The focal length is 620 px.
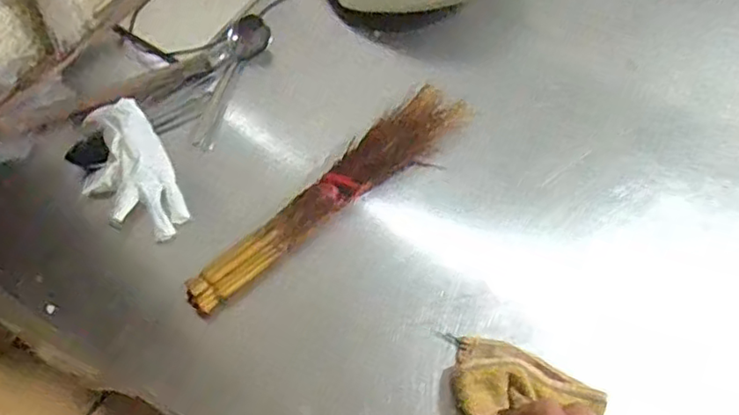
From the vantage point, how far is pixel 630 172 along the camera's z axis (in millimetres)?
698

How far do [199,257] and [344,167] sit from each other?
0.576 feet

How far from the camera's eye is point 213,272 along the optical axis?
1.924 feet

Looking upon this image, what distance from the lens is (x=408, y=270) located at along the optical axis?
0.61m

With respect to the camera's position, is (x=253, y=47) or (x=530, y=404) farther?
(x=253, y=47)

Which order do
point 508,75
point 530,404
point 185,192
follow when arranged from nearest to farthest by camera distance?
point 530,404 < point 185,192 < point 508,75

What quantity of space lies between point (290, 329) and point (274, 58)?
12.71 inches

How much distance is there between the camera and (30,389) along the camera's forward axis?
1440mm

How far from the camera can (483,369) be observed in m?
0.58

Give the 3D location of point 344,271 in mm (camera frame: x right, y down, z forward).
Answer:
(-25, 64, 616)

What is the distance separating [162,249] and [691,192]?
0.57 m

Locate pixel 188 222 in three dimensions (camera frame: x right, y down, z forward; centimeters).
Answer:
(-18.8, 1.5, 64.3)

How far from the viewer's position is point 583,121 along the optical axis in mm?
718

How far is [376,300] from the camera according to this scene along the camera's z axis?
0.61m

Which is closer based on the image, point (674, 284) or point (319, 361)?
point (319, 361)

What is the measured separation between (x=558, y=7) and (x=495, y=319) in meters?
0.38

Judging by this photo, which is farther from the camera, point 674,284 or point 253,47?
point 253,47

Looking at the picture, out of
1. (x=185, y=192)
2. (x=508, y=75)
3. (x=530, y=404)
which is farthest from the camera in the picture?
(x=508, y=75)

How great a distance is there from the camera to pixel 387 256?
2.028ft

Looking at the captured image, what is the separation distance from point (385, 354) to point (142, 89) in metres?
0.40

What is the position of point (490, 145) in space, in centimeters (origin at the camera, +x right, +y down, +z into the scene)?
(13.7, -7.0, 69.8)

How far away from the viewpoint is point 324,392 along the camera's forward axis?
0.58 meters

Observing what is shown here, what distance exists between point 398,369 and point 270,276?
0.512ft
